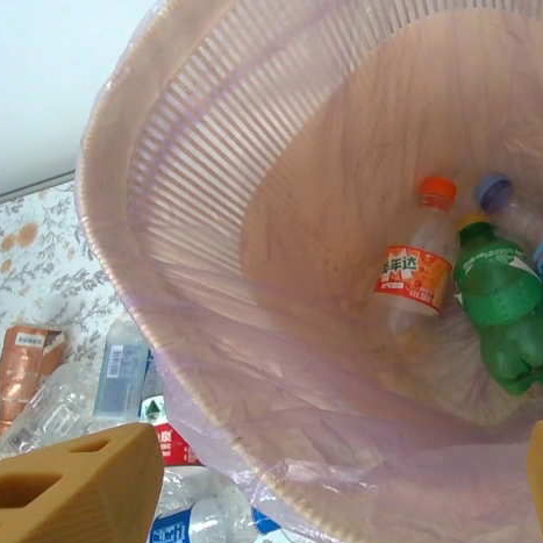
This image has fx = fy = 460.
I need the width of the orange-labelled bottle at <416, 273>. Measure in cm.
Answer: About 5.7 centimeters.
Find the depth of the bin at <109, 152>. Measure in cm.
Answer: About 18.9 centimeters.
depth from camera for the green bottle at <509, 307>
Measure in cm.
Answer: About 32.9 centimeters.
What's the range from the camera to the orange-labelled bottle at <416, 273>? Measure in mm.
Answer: About 362 millimeters.
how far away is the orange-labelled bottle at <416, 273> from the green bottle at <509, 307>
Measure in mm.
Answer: About 74 millimeters.
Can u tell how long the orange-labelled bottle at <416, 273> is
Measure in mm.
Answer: About 151 millimeters.
